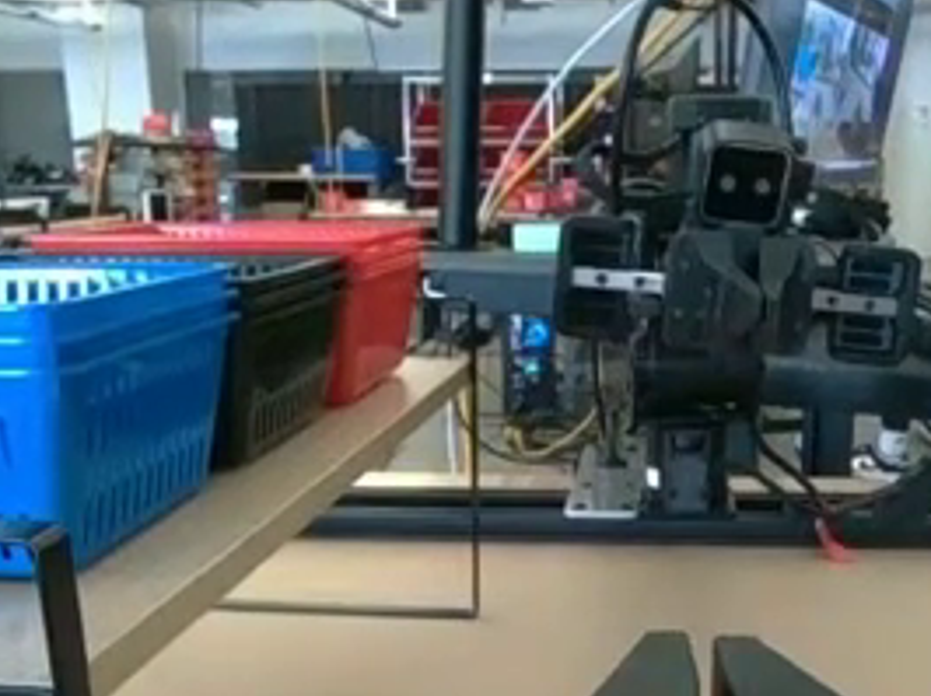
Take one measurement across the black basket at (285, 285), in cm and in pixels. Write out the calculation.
Physical size: about 7.2 cm
Opposite edges: (271, 447), (289, 259)
Apparent size = sqrt((289 - 271)^2 + (447 - 259)^2) = 189 px
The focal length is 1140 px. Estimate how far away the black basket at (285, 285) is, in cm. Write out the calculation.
Depth = focal length * physical size / apparent size = 1140 * 7.2 / 189 = 43.4 cm
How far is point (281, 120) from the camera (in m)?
4.119
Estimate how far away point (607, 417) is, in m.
0.792
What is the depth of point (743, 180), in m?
0.563
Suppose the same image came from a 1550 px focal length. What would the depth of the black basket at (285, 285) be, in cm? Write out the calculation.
Depth = focal length * physical size / apparent size = 1550 * 7.2 / 189 = 59.0 cm
